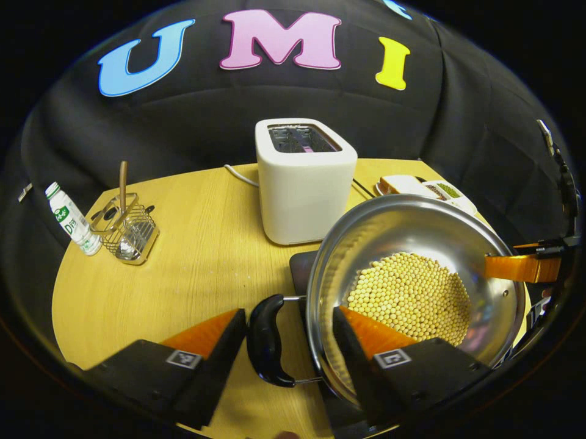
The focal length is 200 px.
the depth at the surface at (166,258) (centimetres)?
25.3 centimetres
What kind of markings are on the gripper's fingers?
Small black-and-white square tags
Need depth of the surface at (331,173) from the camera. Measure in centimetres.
20.6 centimetres
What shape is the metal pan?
Round, with sloping sides
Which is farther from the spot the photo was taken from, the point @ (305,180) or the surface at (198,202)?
the surface at (198,202)
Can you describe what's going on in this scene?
A gripper with orange-and-black fingers is positioned at a metal pan holding many small, round, pale yellow pieces. The pan is near the edge of a light wooden table, which also holds a white appliance, a wire basket and a white bottle. Behind it hangs a dark cloth decorated with big colorful letters.
